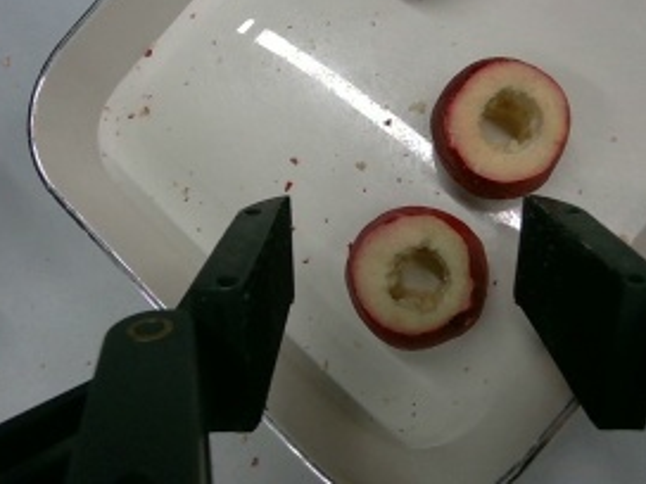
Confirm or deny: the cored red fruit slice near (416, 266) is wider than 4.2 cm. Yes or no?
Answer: No.
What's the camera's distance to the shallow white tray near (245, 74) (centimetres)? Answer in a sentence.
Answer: Seen from the camera, the shallow white tray near (245, 74) lies at a depth of 14.3 cm.
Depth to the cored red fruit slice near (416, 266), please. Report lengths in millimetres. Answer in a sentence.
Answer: From where the picture was taken, the cored red fruit slice near (416, 266) is about 112 mm away.
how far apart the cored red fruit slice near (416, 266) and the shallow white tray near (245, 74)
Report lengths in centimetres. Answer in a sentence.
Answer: The real-world distance between the cored red fruit slice near (416, 266) and the shallow white tray near (245, 74) is approximately 7.3 cm.
